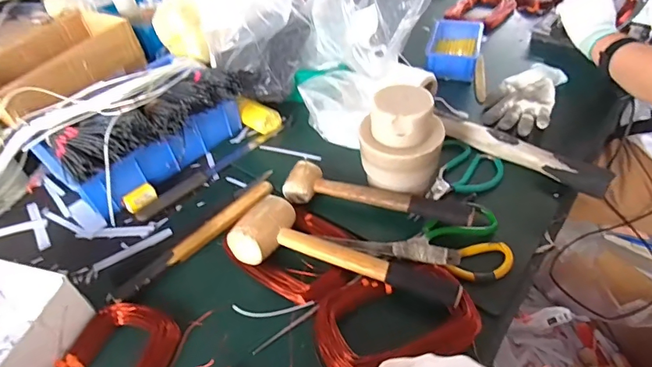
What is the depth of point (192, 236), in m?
0.599
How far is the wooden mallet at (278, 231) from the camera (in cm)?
53.0
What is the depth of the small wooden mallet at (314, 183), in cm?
61.0
